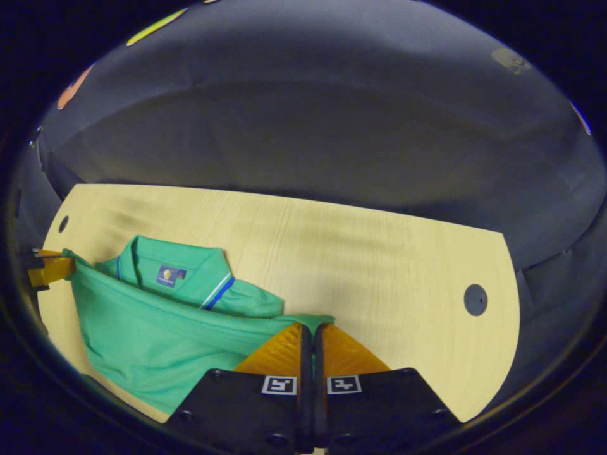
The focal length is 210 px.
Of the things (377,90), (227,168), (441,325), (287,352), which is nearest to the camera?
(287,352)

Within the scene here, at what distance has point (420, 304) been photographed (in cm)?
19.7

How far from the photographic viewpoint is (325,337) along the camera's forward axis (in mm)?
110

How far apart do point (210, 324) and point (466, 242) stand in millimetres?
383

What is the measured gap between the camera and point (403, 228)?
266 millimetres

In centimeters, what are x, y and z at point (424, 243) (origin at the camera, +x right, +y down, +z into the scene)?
(17.2, 2.5, 25.2)

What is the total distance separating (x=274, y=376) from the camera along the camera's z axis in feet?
0.21

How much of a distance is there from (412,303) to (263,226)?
0.700 ft

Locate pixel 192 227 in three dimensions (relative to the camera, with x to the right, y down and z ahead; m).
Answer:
(-0.151, 0.000, 0.247)

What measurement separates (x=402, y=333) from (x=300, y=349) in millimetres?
148

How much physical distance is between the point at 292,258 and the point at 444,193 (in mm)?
229

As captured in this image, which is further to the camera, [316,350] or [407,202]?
[407,202]

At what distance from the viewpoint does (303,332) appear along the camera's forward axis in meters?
0.12

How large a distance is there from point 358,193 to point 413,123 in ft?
0.44

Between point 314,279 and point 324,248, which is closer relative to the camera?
point 314,279

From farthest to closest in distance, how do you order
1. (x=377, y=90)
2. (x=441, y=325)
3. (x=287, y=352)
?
(x=441, y=325) > (x=377, y=90) > (x=287, y=352)

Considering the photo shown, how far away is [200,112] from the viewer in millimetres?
169

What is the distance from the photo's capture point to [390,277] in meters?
0.22

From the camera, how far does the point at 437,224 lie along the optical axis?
275 mm

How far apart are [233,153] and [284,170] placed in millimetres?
70

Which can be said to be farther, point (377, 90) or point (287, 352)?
point (377, 90)

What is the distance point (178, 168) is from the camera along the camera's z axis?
0.25 meters

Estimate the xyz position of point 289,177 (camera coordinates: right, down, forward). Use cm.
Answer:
(-1.8, -7.4, 25.6)
